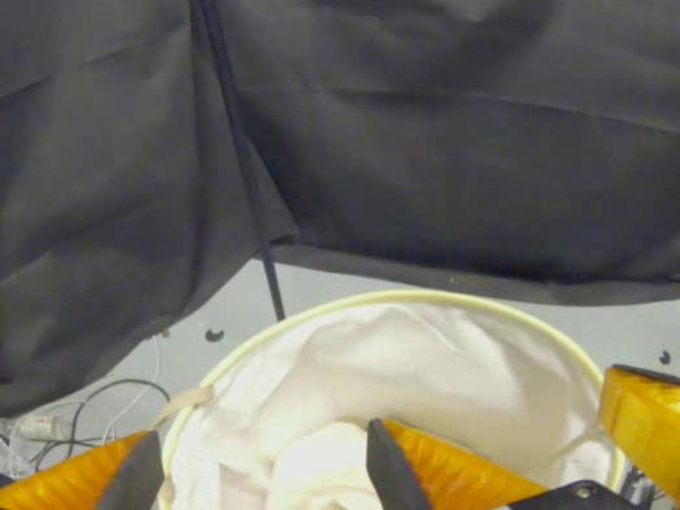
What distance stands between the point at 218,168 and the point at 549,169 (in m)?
0.769

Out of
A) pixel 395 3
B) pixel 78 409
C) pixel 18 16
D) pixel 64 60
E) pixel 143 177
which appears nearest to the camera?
pixel 18 16

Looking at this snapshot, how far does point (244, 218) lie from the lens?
1.083 meters

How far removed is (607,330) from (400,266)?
60.7 centimetres

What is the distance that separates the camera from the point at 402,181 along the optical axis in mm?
959

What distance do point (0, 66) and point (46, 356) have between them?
0.751m

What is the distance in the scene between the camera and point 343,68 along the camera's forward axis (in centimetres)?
79.4

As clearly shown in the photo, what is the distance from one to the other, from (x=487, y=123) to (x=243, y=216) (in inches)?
26.17

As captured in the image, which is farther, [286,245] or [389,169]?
[286,245]

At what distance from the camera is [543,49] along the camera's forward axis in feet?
2.105

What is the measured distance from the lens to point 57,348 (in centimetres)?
80.2

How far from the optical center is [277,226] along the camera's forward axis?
113.4cm

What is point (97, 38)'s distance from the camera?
23.23 inches

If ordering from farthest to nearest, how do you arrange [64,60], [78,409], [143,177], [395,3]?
[78,409], [143,177], [395,3], [64,60]

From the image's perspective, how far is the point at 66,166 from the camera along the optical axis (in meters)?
0.647

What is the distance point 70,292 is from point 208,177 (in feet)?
1.472

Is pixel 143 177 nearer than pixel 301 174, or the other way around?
pixel 143 177

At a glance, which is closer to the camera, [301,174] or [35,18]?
[35,18]

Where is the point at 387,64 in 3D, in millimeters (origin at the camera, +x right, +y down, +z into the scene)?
(113, -436, 764)

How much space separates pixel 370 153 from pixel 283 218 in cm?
34.7

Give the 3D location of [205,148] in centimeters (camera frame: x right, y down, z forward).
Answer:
(-30.6, -28.2, 89.6)

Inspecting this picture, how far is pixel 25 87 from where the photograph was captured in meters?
0.517

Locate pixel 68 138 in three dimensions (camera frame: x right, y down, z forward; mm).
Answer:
(-503, -251, 627)
